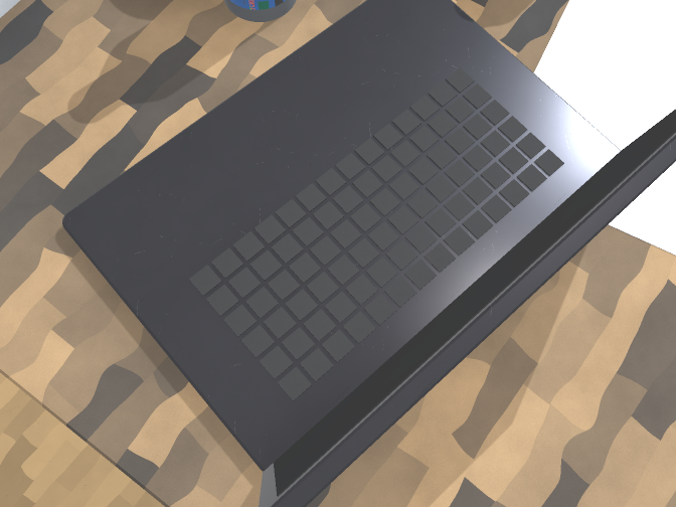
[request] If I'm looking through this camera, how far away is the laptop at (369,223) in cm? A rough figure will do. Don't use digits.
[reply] Forty-nine centimetres.
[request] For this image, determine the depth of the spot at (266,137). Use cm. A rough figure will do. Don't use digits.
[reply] Fifty-two centimetres.
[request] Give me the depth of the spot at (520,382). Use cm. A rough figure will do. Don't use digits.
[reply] Forty-seven centimetres.
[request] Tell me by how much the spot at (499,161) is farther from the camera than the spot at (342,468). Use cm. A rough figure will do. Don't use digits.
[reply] Twenty-seven centimetres.
